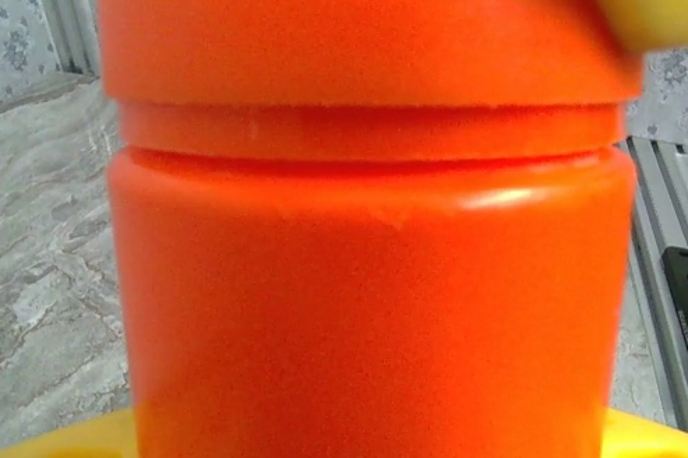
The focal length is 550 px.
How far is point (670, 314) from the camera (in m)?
0.447
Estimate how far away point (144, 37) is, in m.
0.044
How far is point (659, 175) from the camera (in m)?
0.612
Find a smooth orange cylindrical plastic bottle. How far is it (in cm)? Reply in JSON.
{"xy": [369, 80], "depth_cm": 4.0}
